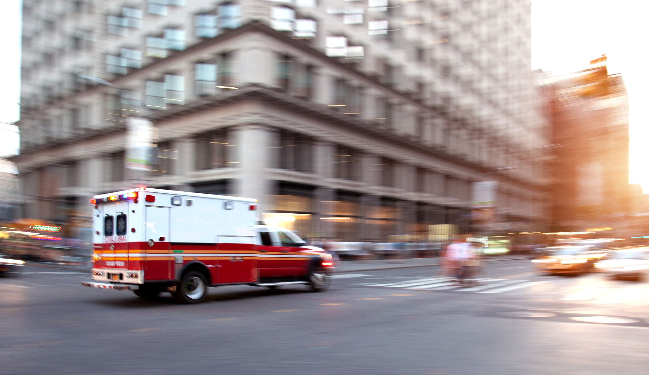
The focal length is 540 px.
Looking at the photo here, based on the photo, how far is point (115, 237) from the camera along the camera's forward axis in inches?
498

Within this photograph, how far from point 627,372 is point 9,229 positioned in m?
32.9

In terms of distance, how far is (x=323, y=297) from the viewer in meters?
14.7

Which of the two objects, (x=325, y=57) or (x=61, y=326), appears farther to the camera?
(x=325, y=57)

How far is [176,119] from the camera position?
38125 millimetres

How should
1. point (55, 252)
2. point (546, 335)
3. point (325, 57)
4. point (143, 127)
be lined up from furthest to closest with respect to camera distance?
point (325, 57)
point (55, 252)
point (143, 127)
point (546, 335)

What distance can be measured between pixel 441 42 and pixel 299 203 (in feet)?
93.7

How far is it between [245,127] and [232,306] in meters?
21.7

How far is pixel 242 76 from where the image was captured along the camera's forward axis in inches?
1320

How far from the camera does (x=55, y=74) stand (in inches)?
2069

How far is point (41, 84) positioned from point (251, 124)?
1305 inches

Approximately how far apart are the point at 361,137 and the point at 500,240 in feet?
90.7

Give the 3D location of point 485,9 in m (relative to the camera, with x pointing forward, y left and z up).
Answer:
(67.00, -20.01, 22.12)

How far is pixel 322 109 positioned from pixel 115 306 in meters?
26.9

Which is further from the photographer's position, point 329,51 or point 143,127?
point 329,51

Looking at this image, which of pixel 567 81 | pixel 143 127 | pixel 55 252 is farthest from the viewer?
pixel 55 252

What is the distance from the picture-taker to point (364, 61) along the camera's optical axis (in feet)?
142

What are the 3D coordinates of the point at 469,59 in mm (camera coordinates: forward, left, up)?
(62594, -16856, 14852)

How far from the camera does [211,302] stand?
43.8ft

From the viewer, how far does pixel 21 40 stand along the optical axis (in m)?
59.9

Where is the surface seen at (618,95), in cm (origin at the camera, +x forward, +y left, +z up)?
(1566, -853, 266)

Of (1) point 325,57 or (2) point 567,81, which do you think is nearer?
(2) point 567,81

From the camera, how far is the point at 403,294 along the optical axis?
15.4 metres
